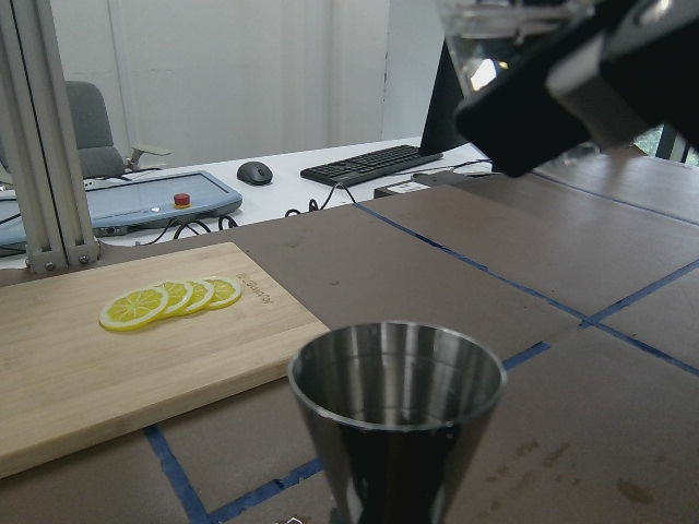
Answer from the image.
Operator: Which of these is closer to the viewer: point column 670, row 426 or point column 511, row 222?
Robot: point column 670, row 426
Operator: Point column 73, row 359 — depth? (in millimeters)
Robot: 386
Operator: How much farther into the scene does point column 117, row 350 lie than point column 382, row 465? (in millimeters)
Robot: 298
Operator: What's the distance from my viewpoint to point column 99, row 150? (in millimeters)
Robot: 1929
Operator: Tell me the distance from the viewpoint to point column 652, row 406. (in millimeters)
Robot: 388
